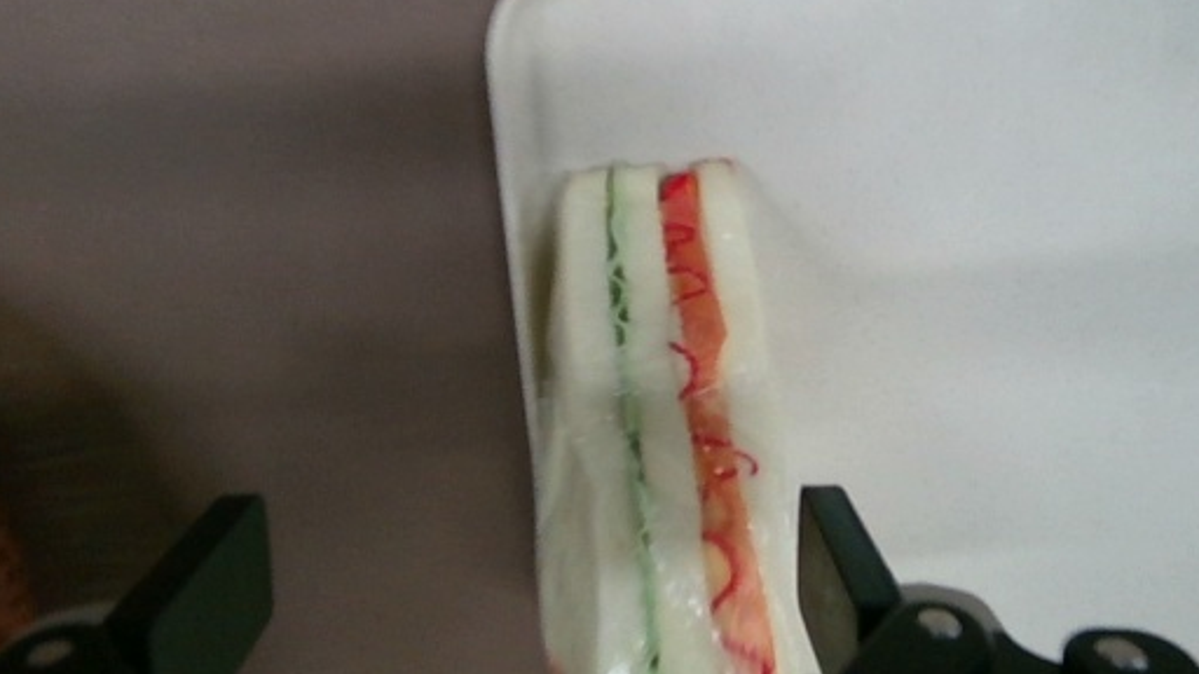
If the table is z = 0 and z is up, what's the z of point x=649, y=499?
Its height is 7.0 centimeters.

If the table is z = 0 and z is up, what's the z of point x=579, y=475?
Its height is 6.1 centimeters.

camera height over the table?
The camera is at 26.0 centimeters.

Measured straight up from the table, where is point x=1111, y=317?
It's 0.0 centimeters up.

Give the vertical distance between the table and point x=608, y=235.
It's 2.0 centimeters up.

